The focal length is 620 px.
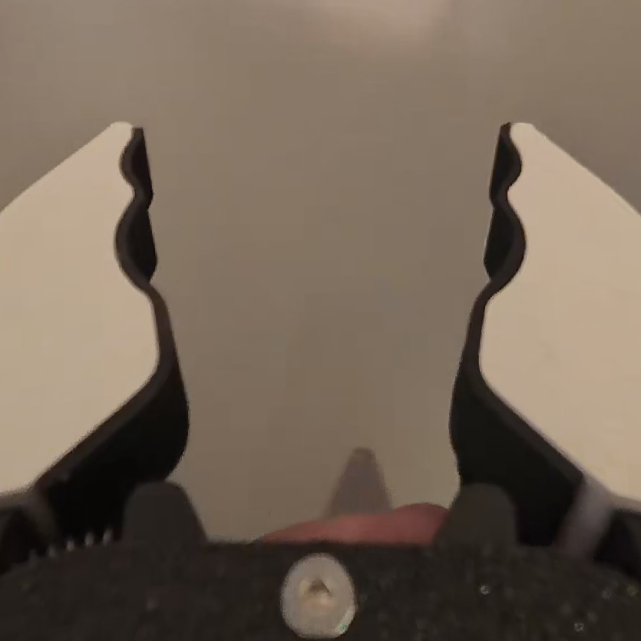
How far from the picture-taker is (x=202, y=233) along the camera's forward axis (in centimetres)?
25.2

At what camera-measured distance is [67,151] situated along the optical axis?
0.913ft

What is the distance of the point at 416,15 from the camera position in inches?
13.60

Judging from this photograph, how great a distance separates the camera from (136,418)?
0.237 ft

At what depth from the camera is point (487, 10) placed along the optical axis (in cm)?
34.9

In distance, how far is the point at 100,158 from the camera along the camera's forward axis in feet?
0.35
